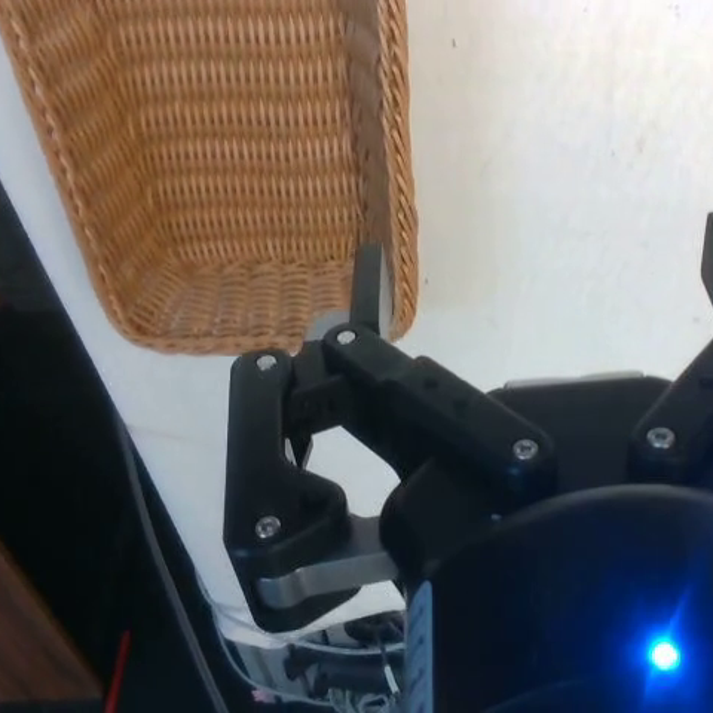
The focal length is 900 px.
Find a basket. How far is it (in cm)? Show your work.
Location: (226, 137)
Opposite edges: (55, 176), (410, 176)
Apparent size = 410 - 55 = 355 px
Physical size ≈ 19.7 cm
Distance = focal length × physical size / apparent size = 900 × 19.7 / 355 = 49.9 cm
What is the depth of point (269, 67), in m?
0.52
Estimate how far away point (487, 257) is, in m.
0.63
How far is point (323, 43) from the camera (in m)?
0.51
